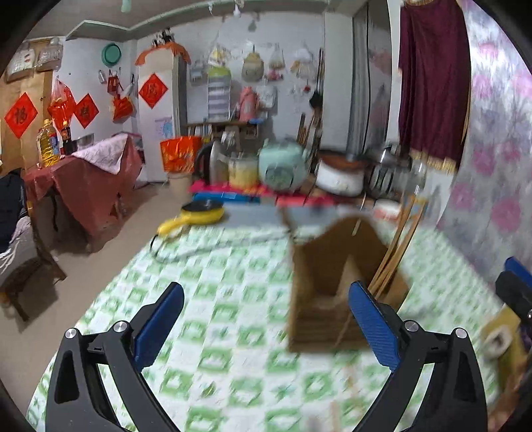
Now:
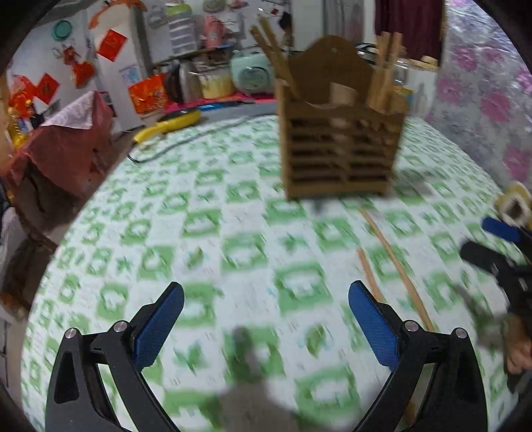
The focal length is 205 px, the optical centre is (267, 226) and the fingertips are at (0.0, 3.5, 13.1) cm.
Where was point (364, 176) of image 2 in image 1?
[360, 335]
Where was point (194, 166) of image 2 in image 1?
[212, 292]
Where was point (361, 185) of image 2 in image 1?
[355, 342]
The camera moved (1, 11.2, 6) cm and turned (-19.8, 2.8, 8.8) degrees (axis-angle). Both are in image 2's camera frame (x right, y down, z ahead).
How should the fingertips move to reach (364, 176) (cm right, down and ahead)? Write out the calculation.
Same point in image 1: (360, 335)
Lens distortion: too large to triangulate
Estimated depth: about 22.7 cm
Right of the camera: about 12.0 cm
Down from the camera: about -6.1 cm
From the fingertips = (right, down, depth) - fingertips = (12.0, -6.1, 22.7) - (0.0, 3.5, 13.1) = (12.0, -9.6, 9.6) cm
Would the fingertips close on that exact spot? no
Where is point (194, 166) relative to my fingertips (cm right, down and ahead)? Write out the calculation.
Same point in image 1: (212, 292)
Lens distortion: too large to triangulate
Estimated depth: about 32.1 cm
Right of the camera: about -12.3 cm
Down from the camera: about -10.2 cm
From the fingertips = (right, down, depth) - fingertips = (-12.3, -10.2, 32.1) - (0.0, 3.5, 13.1) = (-12.3, -13.7, 19.0) cm
Would the fingertips close on that exact spot? no
